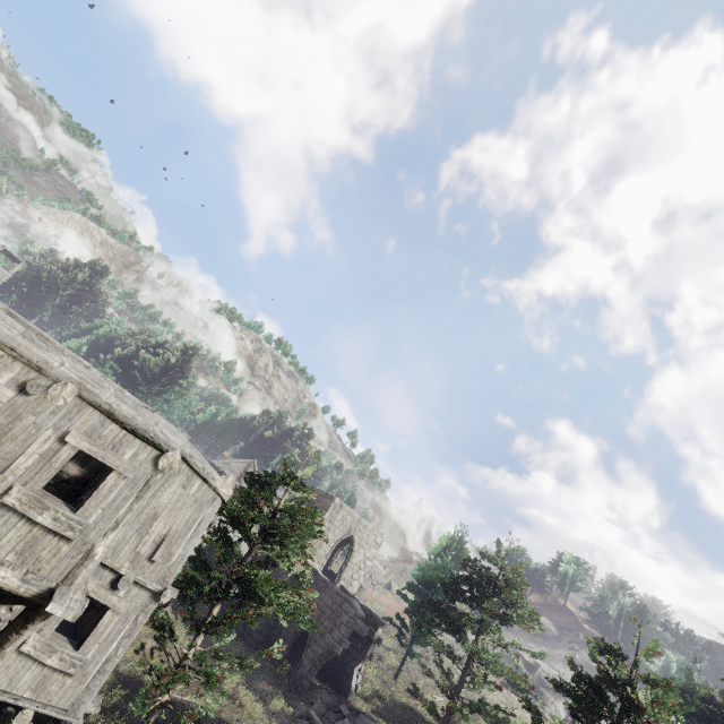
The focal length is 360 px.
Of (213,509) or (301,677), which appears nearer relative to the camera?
(213,509)

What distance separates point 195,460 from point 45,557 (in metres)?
3.78

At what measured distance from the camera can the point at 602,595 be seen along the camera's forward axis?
6994cm

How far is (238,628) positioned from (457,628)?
1386 cm

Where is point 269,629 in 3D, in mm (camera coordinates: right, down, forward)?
(-5810, 16860, 22812)

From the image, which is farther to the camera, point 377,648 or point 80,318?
point 80,318

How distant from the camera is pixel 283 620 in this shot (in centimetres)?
1090

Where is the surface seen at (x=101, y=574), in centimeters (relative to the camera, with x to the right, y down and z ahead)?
(-609, 495, 845)

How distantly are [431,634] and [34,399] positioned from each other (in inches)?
821

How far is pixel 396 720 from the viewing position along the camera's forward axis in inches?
819

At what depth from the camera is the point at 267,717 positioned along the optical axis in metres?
16.1

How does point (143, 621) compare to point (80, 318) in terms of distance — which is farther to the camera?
point (80, 318)

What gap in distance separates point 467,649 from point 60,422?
20530 millimetres

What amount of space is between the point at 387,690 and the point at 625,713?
1793 centimetres

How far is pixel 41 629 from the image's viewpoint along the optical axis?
7762 millimetres

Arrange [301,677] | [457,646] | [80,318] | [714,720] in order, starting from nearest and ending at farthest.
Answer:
[714,720]
[301,677]
[457,646]
[80,318]

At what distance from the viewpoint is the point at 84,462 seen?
13.9 meters

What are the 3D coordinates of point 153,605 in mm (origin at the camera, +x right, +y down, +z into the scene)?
(-5171, 6040, 8969)

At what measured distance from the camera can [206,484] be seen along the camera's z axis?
999 centimetres

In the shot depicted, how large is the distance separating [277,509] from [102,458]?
789cm

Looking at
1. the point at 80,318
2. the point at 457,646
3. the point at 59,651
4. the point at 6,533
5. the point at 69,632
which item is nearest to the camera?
the point at 6,533

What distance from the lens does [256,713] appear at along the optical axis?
15.8m

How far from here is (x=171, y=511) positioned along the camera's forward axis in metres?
9.38
